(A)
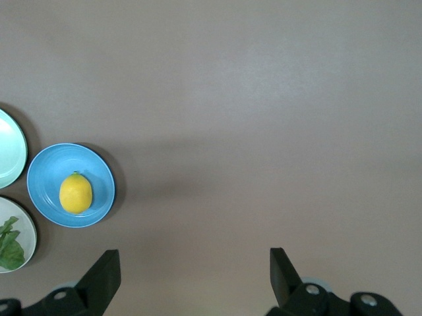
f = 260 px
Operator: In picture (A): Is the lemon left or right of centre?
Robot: left
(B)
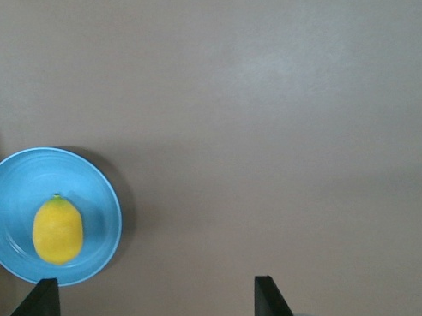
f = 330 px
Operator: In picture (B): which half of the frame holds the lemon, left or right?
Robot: left
